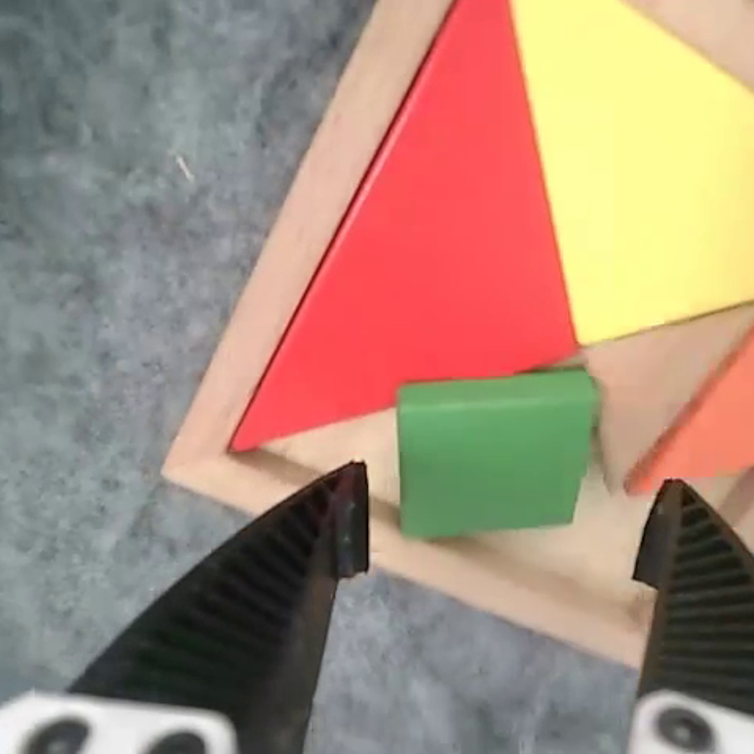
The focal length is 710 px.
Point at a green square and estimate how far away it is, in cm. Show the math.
Location: (495, 452)
Edges: (400, 463), (591, 443)
Span in the image = √((591 − 400)² + (463 − 443)²) = 192 px
True span ≈ 3.7 cm
Depth = focal length × true span / span in the image = 710 × 3.7 / 192 = 13.7 cm
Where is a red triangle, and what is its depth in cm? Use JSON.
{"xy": [428, 298], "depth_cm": 12.8}
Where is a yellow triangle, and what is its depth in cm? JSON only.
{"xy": [680, 172], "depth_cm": 12.0}
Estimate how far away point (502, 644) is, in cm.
17.3
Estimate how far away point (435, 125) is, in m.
0.115
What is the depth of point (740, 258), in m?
0.126
